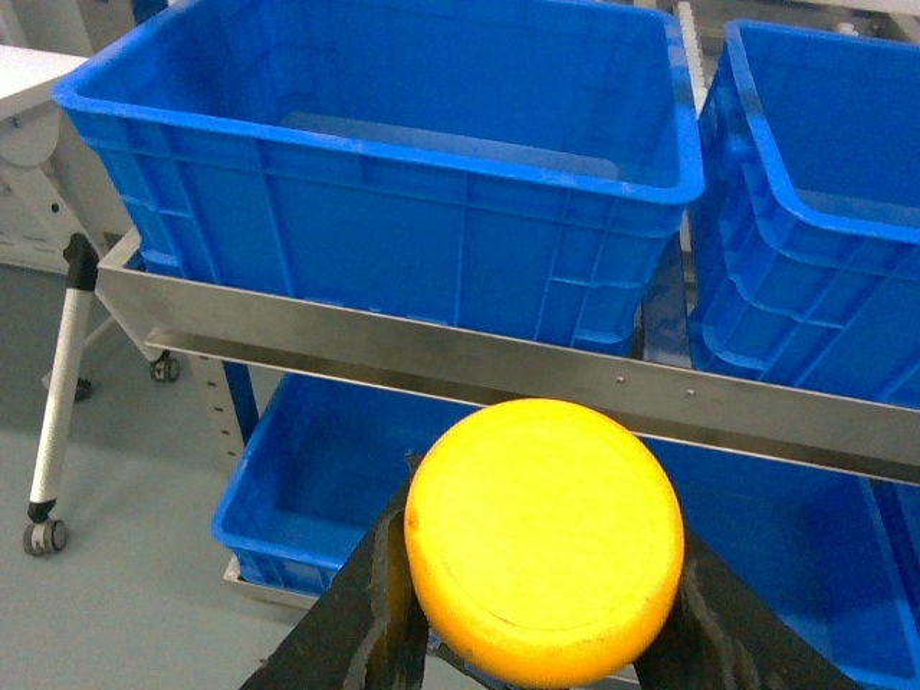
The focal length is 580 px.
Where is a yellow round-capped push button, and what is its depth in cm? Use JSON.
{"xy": [544, 528], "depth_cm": 7.3}
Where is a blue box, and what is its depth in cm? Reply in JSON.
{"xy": [384, 173], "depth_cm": 36.2}
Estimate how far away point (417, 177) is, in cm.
35.9
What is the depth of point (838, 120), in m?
0.582
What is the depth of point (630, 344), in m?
0.461
